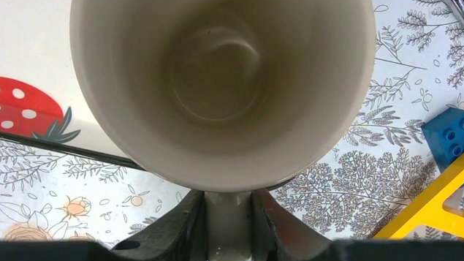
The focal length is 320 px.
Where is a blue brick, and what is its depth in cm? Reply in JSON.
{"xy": [450, 132], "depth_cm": 25.9}
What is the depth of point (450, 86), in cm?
26.9
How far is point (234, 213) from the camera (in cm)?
12.2
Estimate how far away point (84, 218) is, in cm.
25.8
